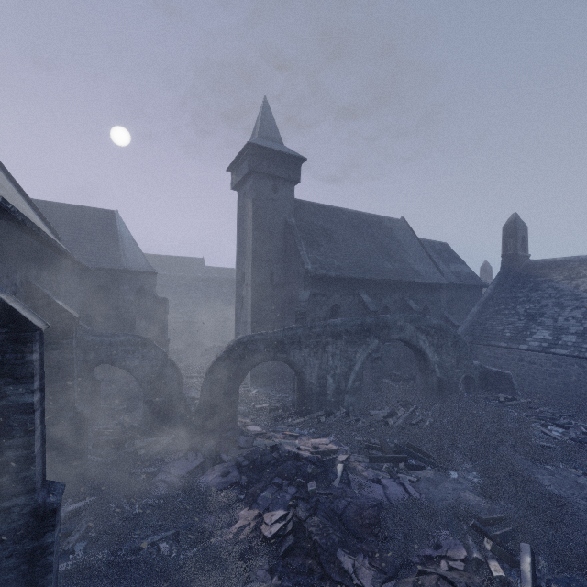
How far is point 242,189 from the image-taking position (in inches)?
815

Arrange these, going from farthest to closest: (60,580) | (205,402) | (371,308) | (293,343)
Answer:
(371,308)
(293,343)
(205,402)
(60,580)

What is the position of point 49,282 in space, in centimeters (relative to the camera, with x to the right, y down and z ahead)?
(-836, -39, 1007)

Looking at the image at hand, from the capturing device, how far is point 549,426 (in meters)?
13.3

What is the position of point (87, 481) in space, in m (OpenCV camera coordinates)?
(-5.96, 5.43, 8.49)

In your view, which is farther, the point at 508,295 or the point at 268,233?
the point at 508,295

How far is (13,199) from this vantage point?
8.54 meters

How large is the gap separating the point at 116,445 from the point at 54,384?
3981mm

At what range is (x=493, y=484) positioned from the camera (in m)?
8.41

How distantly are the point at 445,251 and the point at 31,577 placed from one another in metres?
31.8

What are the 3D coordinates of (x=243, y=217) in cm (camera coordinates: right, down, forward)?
(-346, -524, 2034)

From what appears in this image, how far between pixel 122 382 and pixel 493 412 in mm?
19739

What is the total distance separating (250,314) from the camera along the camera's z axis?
1855 centimetres

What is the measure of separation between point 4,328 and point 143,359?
755 cm

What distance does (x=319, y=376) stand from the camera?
13359 mm

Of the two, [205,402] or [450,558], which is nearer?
[450,558]

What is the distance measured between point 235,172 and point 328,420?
57.0 feet

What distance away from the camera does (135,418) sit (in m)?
12.8

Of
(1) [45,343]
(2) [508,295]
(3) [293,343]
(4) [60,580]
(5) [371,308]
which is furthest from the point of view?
(2) [508,295]

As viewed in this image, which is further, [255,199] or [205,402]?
[255,199]

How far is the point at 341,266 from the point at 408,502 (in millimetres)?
13739

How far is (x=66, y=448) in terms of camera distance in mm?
8234

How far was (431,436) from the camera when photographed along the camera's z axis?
37.4 feet
